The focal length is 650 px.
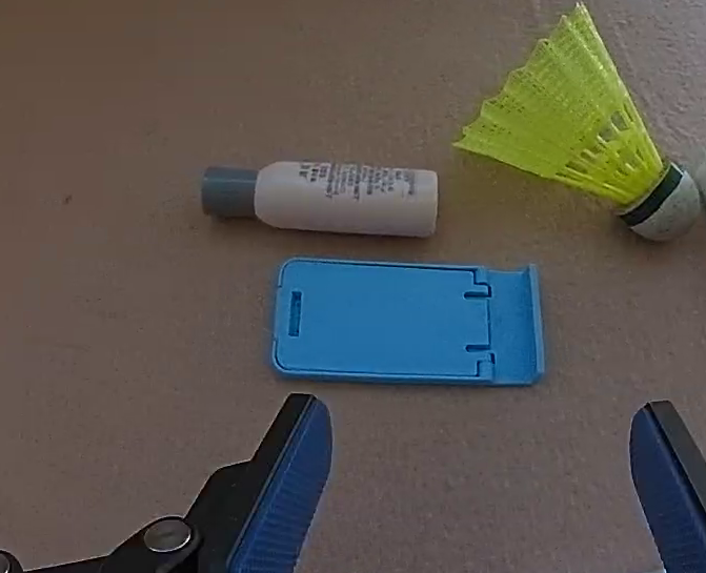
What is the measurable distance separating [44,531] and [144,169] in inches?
4.74

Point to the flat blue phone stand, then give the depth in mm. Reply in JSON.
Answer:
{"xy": [406, 322], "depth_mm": 187}

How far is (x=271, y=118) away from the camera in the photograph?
221 millimetres

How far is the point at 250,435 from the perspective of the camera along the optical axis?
17.8 cm

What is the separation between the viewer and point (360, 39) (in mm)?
236

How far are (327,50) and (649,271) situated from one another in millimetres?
142

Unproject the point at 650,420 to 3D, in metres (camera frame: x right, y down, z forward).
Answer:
(0.049, 0.023, 0.099)

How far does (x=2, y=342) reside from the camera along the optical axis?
18.7cm

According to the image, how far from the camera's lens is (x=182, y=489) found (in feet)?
0.563

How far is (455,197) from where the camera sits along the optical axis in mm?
209

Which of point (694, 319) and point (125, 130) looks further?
point (125, 130)

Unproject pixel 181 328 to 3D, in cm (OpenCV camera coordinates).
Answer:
(-5.2, 1.3, 19.0)

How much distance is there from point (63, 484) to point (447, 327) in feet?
0.405

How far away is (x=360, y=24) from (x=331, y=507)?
0.176 m

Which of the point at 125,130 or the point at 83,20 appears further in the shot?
the point at 83,20

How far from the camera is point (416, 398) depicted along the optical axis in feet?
0.599

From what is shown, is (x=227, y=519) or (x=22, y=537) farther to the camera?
(x=22, y=537)

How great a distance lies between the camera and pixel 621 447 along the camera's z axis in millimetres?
176
